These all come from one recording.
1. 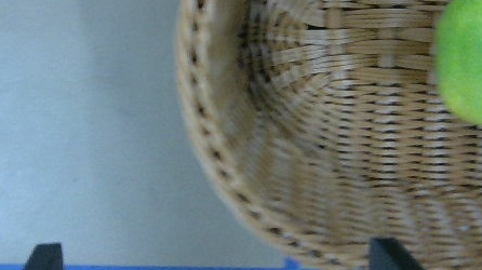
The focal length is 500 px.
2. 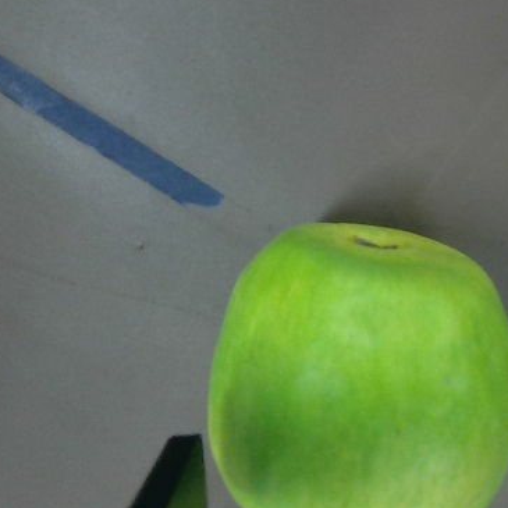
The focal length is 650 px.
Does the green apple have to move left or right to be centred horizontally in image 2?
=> left
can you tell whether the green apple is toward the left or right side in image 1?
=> right
